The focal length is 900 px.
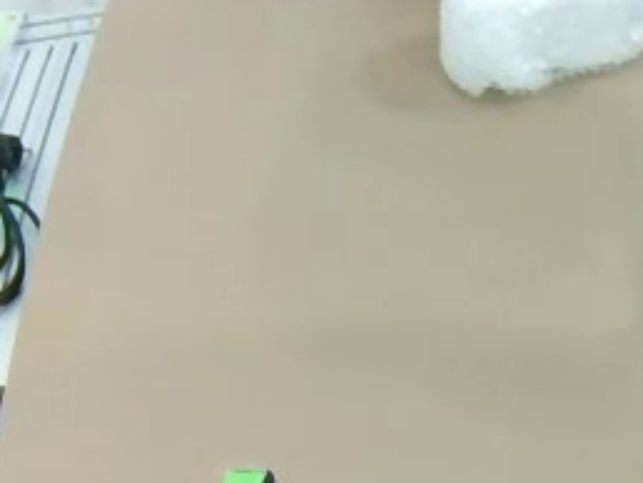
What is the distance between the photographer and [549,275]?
533mm

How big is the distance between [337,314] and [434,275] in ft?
0.209

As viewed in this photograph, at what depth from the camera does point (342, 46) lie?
2.269 feet

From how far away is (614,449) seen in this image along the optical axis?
1.509 feet

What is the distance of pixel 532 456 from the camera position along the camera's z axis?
1.533ft

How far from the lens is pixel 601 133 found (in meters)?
0.592

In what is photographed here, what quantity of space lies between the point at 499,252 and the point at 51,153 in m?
0.499

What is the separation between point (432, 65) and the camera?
0.660 m

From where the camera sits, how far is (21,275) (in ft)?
2.559

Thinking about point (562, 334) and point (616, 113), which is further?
point (616, 113)

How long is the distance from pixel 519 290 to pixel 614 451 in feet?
0.384

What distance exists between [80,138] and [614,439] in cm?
44.7

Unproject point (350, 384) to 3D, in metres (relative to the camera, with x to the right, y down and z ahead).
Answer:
(0.015, 0.081, 0.516)

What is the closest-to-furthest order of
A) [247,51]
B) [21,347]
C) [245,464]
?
1. [245,464]
2. [21,347]
3. [247,51]

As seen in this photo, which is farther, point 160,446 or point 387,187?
point 387,187

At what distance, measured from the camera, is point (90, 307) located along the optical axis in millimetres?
584

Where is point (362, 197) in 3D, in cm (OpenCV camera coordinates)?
(2.7, -2.8, 59.6)

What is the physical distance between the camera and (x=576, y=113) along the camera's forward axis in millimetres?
606

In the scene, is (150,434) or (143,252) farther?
(143,252)

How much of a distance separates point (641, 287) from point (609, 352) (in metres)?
0.050

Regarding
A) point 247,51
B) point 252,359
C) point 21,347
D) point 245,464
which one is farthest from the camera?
point 247,51

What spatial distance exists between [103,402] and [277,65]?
29.2 centimetres

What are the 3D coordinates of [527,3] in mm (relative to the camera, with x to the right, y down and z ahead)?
(132, -157, 572)
